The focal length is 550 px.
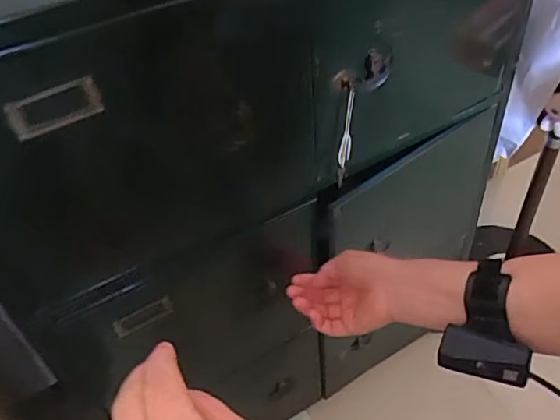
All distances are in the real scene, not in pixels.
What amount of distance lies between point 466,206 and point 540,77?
11.99 inches

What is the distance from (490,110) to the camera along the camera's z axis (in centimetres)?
98.9

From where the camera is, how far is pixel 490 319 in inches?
18.07

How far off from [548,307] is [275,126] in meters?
0.443

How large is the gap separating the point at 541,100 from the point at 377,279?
2.511ft

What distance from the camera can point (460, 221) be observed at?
120.5 centimetres

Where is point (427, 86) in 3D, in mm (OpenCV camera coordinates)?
(345, -287, 1249)

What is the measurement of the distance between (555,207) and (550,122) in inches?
37.10

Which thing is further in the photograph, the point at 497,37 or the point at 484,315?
the point at 497,37

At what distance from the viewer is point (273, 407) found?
1298 mm

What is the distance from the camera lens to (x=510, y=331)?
0.452 metres

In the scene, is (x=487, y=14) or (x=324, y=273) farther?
(x=487, y=14)

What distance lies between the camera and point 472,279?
0.477 m

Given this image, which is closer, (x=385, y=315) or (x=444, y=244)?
(x=385, y=315)

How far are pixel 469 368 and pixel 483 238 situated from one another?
1407 mm

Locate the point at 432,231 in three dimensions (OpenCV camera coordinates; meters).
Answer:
(0.344, 0.048, 1.224)

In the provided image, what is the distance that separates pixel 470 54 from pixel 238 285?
0.704 meters

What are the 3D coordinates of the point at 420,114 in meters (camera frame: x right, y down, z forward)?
(0.350, -0.237, 1.337)

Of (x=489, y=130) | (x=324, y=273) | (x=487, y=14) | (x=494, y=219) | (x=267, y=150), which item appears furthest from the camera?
(x=494, y=219)

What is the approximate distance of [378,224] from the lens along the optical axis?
1.201 meters

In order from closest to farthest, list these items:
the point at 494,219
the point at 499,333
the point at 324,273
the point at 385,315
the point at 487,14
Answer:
the point at 499,333, the point at 385,315, the point at 324,273, the point at 487,14, the point at 494,219

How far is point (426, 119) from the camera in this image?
136.4 centimetres

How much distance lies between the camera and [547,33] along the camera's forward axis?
982 mm
